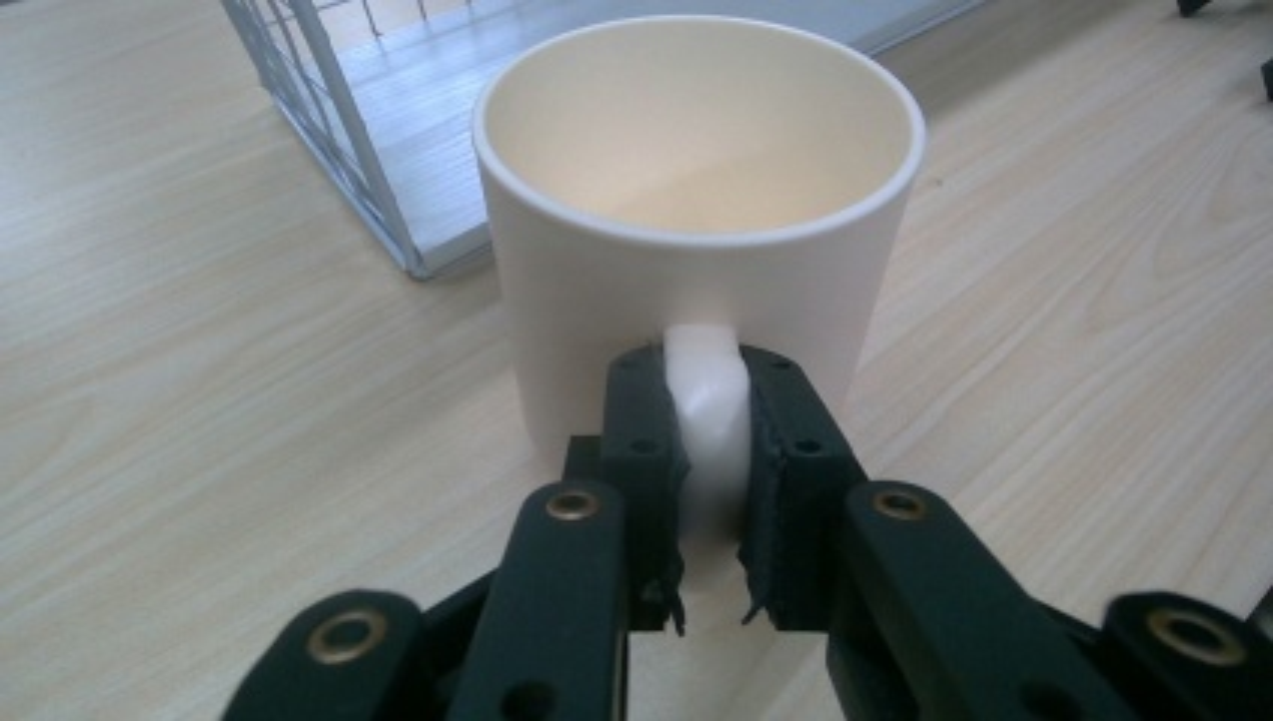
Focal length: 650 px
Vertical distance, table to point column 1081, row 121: 0mm
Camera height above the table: 168mm
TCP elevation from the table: 72mm
